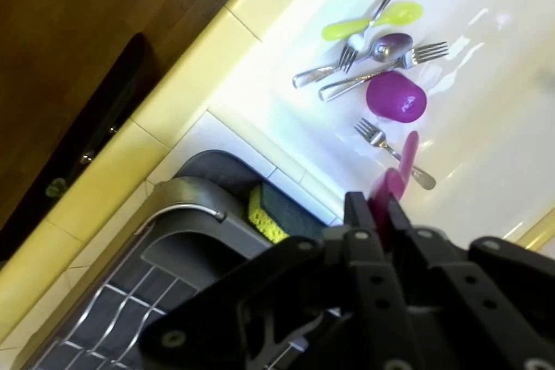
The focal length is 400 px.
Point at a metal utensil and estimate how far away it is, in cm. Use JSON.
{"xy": [426, 53], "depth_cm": 64.7}
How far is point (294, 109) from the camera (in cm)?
63.2
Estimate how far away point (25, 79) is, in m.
1.186
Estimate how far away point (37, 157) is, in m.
1.279
